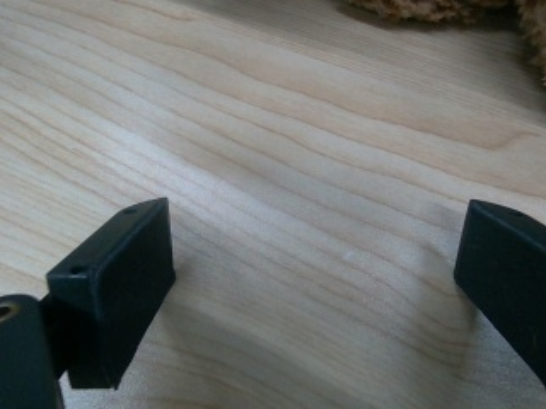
> Could you estimate how far the spot at pixel <304, 232> is from the camera, in cm?
11.2 cm.
> Of the two, the spot at pixel <543, 324> and the spot at pixel <345, 162>, which is closest to the camera?
The spot at pixel <543, 324>.
> How far does the spot at pixel <383, 382> lie from the point of view of this shot, in cm?
9.3 cm.
> Next, the distance between the spot at pixel <383, 382> and the spot at pixel <304, 232>. Give it in cm.
4.5 cm.
